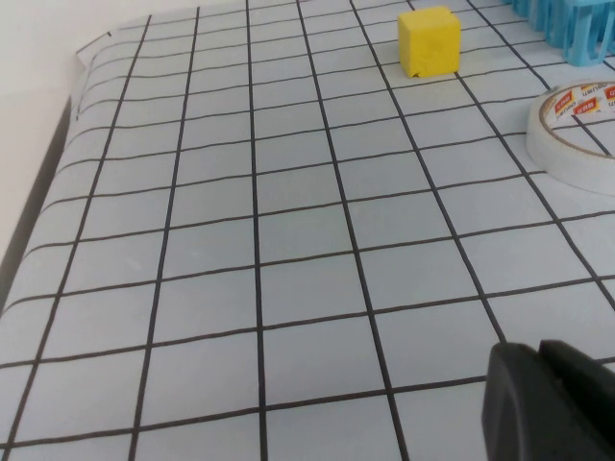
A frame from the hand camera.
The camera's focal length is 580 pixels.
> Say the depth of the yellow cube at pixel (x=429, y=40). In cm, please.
The camera is 43.8 cm from the yellow cube at pixel (x=429, y=40).
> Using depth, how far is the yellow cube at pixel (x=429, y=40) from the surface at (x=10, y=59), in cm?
About 42.3 cm, straight-line.
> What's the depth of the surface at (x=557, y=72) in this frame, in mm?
Around 437 mm.
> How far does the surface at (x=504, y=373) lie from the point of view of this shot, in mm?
Somewhere near 103 mm.
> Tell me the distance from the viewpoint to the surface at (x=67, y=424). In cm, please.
It's 24.3 cm away.
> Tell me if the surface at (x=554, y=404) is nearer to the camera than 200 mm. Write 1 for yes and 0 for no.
1
